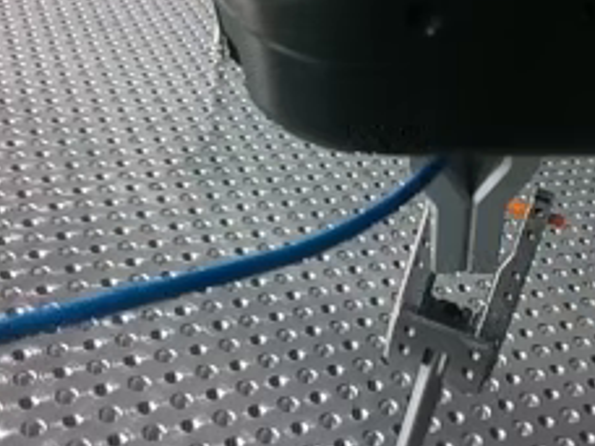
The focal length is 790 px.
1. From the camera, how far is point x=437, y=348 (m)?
Point x=437, y=348 sits about 0.217 m away.
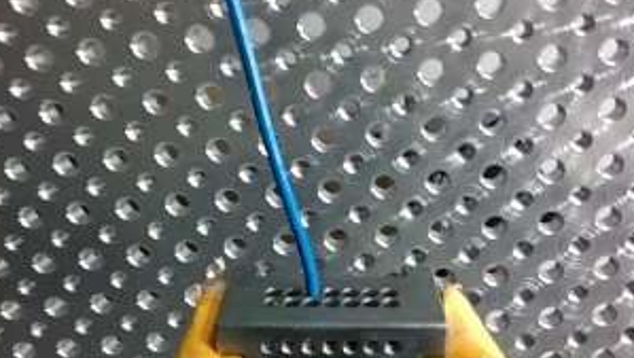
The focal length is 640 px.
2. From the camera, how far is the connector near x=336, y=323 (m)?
The connector near x=336, y=323 sits about 0.111 m away.
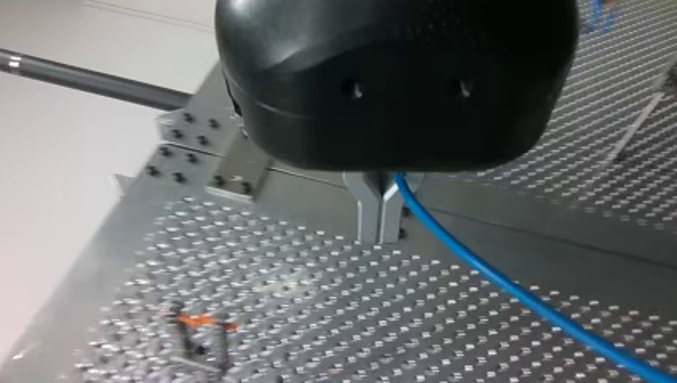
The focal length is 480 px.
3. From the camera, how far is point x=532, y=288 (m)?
Point x=532, y=288 sits about 0.480 m away.
